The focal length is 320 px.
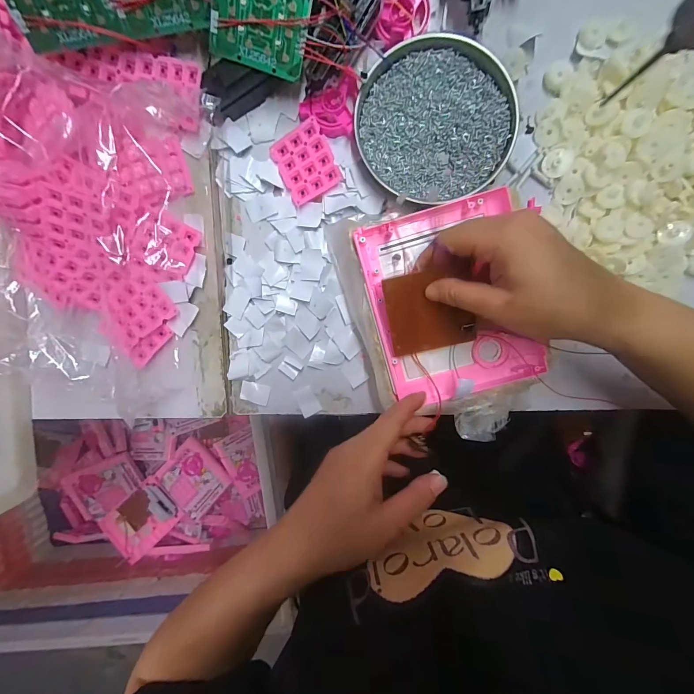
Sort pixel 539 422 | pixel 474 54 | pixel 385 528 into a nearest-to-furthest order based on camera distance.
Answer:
pixel 385 528, pixel 474 54, pixel 539 422

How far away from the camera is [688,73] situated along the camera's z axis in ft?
0.913

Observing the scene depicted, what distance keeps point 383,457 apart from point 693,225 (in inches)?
13.53

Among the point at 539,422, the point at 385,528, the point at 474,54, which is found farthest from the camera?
the point at 539,422

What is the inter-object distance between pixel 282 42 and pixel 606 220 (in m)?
0.315

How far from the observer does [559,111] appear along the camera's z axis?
0.288m

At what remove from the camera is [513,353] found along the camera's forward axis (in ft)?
0.943

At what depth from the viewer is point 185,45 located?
287 mm

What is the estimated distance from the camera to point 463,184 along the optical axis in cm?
29.2

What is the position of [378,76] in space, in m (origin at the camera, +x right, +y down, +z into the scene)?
(0.028, -0.238, 0.284)

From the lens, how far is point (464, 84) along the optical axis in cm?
28.6

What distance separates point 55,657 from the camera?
56.77 inches

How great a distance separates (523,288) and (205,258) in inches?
10.44

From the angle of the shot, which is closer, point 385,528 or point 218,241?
point 385,528

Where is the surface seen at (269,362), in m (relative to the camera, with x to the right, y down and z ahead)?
(-0.079, 0.016, 0.331)

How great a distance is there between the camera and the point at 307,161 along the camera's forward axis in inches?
11.68

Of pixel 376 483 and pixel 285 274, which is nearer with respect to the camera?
pixel 376 483

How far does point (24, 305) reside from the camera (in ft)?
1.022

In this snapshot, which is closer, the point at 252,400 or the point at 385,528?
the point at 385,528

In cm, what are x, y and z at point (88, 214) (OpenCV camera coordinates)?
(-21.9, -11.2, 27.4)

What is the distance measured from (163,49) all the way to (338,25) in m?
0.158

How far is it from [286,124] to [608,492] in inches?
43.24

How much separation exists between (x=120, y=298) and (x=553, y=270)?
0.349 meters
